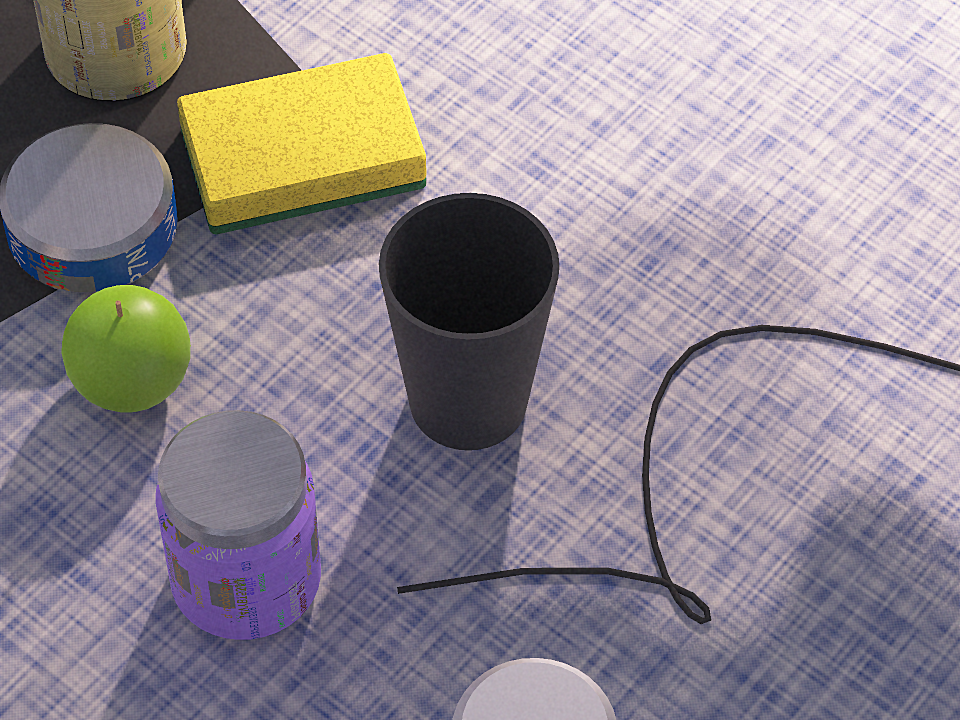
- What's the jar at (238, 524)'s width in metres? Digits only.
= 0.07
- Before the grasp: does the cup at (468, 290) fit within a 0.05 meters grip aperture? Return a boolean.
= false
- how wide the sponge at (301, 143) is in metres? Digits only.
= 0.08
- Can u tell how long the sponge at (301, 143) is
[metres] Digits only.
= 0.11
